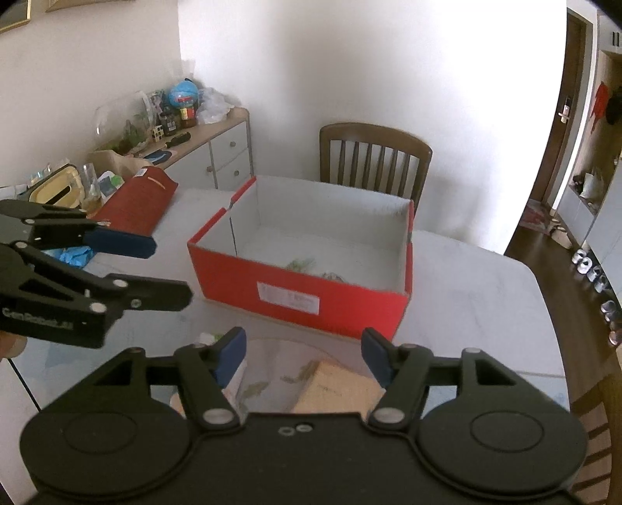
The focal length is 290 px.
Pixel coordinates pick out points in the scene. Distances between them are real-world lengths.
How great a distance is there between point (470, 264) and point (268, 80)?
104.0 centimetres

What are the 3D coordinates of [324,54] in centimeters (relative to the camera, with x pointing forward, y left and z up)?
(88.3, -7.8, 79.8)

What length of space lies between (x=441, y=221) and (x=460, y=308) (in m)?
0.92

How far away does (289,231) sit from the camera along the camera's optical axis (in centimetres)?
54.3

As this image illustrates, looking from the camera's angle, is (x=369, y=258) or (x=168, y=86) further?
(x=168, y=86)

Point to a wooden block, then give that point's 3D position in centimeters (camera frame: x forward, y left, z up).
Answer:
(338, 388), at (29.4, -3.8, -13.4)

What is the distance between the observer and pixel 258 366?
0.34 m

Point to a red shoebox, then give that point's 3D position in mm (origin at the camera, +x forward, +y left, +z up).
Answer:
(295, 287), at (330, 10, -25)

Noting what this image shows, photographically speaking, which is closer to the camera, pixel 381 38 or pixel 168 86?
pixel 381 38

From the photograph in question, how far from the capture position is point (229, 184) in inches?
45.35

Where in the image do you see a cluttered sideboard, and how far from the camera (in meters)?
(210, 135), 0.943 meters

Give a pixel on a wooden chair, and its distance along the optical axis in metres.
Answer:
(373, 155), 1.097 metres

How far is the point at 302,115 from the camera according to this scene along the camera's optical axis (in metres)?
1.09

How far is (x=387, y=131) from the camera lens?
994mm

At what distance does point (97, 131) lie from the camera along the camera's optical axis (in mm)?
700

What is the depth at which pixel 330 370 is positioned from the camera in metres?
0.31

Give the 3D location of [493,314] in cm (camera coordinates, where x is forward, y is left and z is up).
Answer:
(39.4, -30.8, -7.9)

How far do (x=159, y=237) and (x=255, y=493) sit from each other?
23.08 inches

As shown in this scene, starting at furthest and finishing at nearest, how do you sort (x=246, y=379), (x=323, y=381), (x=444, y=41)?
(x=444, y=41), (x=246, y=379), (x=323, y=381)

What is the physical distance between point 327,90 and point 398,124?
0.31m

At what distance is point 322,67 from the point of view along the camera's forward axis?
3.021ft
